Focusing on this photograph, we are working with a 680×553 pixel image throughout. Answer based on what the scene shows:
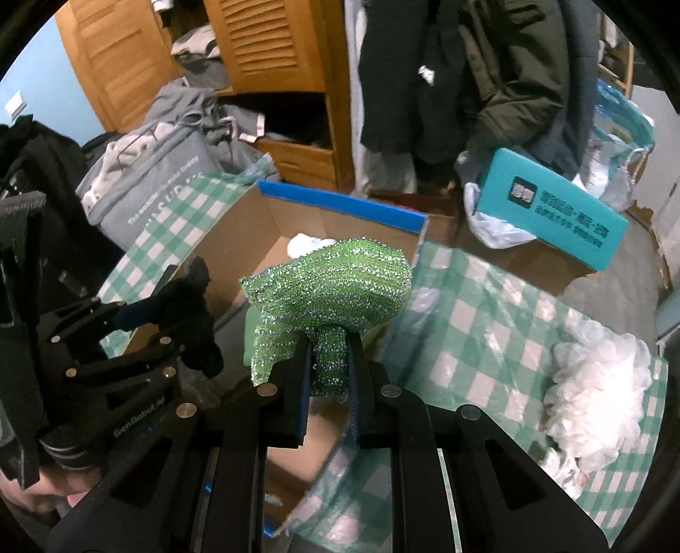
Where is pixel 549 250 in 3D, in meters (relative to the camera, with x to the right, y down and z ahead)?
(0.455, -0.051, 0.399)

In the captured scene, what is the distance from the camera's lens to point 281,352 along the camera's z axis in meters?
0.128

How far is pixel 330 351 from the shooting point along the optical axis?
0.363ft

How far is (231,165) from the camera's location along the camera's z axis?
798 millimetres

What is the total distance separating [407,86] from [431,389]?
51.8 cm

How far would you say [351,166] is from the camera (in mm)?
831

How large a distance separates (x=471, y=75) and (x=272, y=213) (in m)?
0.476

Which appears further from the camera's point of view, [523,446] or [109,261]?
[109,261]

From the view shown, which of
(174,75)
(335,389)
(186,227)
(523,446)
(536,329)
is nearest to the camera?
(335,389)

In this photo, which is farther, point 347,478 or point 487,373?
point 487,373

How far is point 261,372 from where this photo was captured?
13.1cm

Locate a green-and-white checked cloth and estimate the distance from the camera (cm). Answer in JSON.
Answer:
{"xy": [489, 306], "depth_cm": 28.5}

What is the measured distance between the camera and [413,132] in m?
0.482

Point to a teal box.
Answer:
(553, 213)

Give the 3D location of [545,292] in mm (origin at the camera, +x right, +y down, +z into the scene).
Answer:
(299, 23, 271)

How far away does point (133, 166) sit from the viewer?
16.31 inches

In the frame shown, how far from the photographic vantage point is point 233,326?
0.283 m

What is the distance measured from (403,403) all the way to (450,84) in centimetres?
53.6

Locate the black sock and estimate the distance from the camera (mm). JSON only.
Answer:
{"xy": [191, 315], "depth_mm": 158}

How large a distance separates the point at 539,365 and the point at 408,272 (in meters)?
0.290
